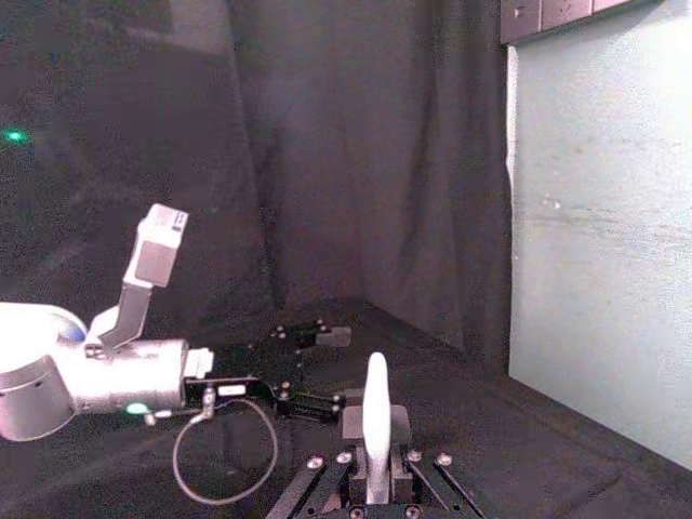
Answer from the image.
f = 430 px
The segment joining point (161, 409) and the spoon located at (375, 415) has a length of 277 millimetres.
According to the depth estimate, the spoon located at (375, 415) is 141 millimetres from the camera.
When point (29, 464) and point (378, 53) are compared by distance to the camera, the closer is point (29, 464).
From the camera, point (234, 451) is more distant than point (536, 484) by 58 millimetres.
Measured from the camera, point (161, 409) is 353 millimetres away.
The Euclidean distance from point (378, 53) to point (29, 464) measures 787 millimetres.
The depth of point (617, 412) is 746 millimetres.
